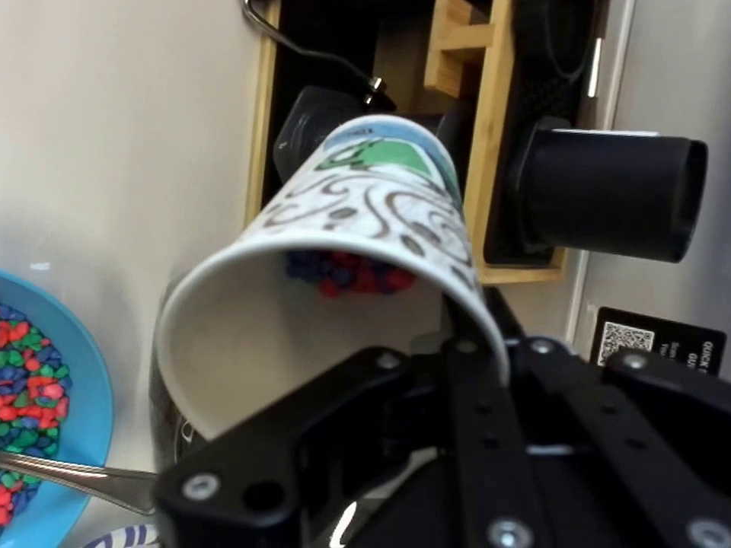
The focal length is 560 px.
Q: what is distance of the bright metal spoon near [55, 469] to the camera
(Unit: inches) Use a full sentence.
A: Measured from the camera, the bright metal spoon near [55, 469] is 10.9 inches away.
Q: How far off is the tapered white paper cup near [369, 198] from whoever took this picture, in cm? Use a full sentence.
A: The tapered white paper cup near [369, 198] appears at a camera distance of 14.4 centimetres.
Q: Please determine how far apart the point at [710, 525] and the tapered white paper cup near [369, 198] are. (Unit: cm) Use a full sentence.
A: As the crow flies, the point at [710, 525] to the tapered white paper cup near [369, 198] is 9.9 centimetres.
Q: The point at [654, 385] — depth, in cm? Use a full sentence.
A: The distance from the camera to the point at [654, 385] is 11.3 centimetres.
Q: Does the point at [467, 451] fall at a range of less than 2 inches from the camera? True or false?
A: false
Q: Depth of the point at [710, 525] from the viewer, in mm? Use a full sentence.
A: Looking through the camera, the point at [710, 525] is about 70 millimetres away.
